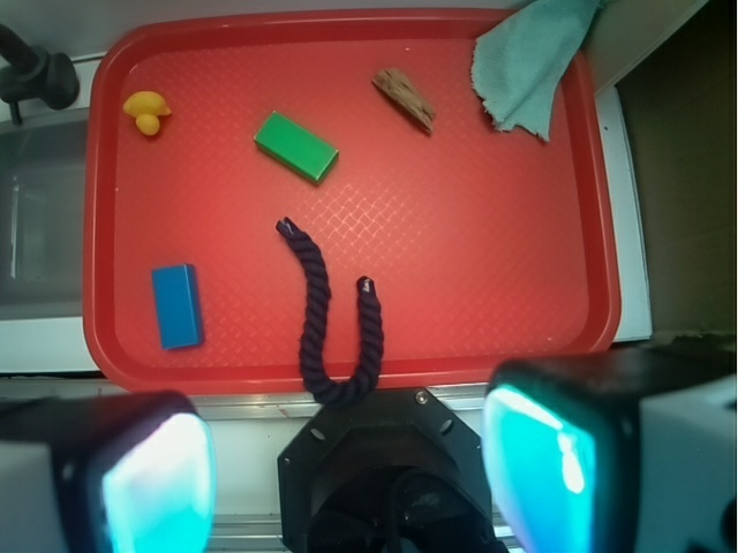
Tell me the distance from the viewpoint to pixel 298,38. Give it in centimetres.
The distance between the lens and pixel 298,38 is 31.5 centimetres.
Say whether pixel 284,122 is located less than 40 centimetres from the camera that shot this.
yes
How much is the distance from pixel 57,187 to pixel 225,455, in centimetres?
As the crow flies, pixel 57,187 to pixel 225,455 is 27.1 centimetres.
